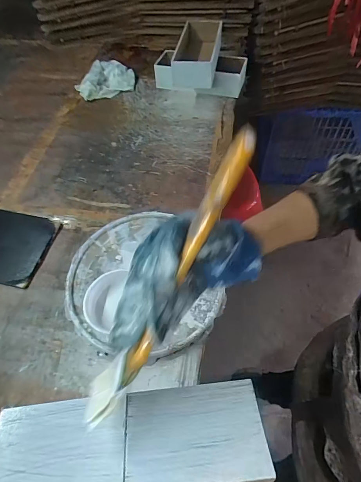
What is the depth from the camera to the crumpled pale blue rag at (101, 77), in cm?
92.3
